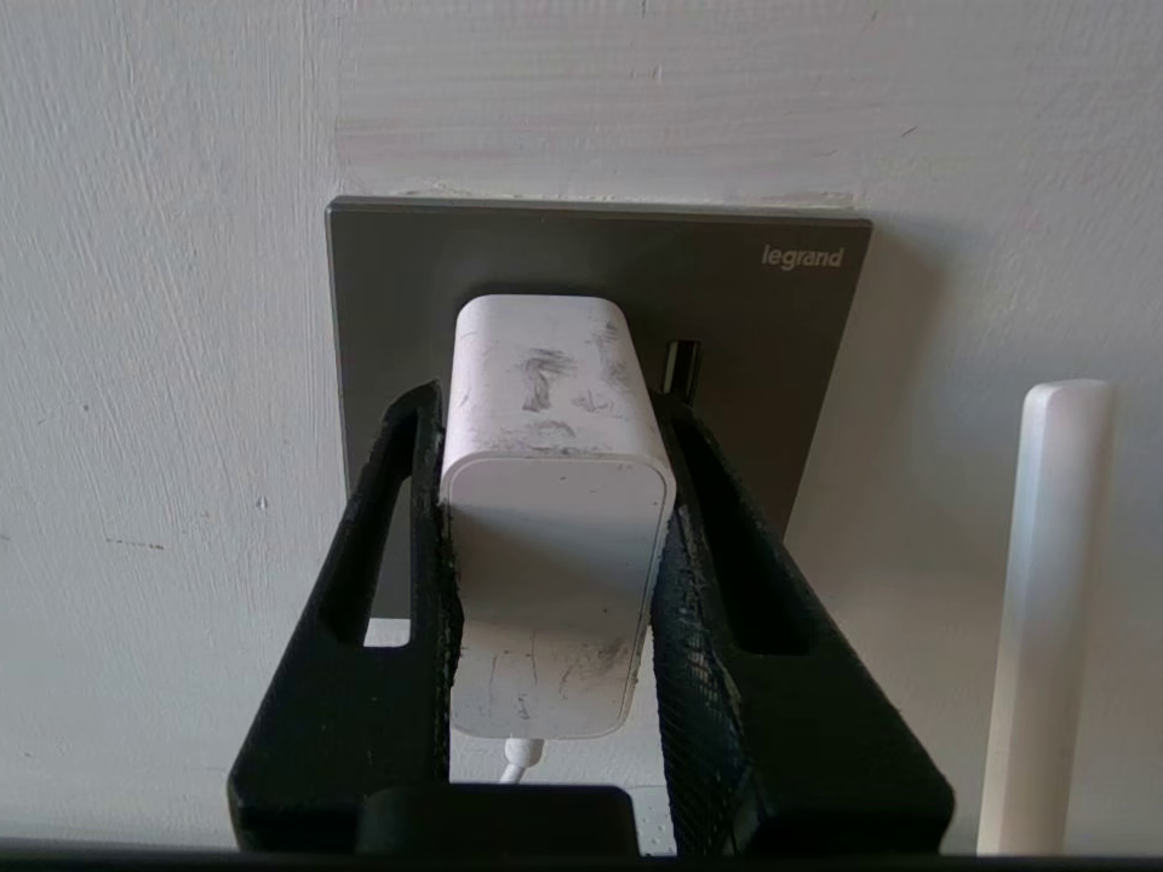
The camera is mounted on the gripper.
If you had to point to where the dark grey wall socket isn't, would you point right or left of centre?
[A] right [B] left
B
Which way would a fan aimed from the dark grey wall socket at the white adapter push the air, right or left as seen by the camera?
[A] left [B] right
A
Scanning this photo from top to bottom, which do you reach first, the white adapter or the dark grey wall socket?
[A] the white adapter [B] the dark grey wall socket
B
Which is nearer to bumping into the bottom border of the picture: the white adapter or the dark grey wall socket?
[A] the dark grey wall socket [B] the white adapter
B
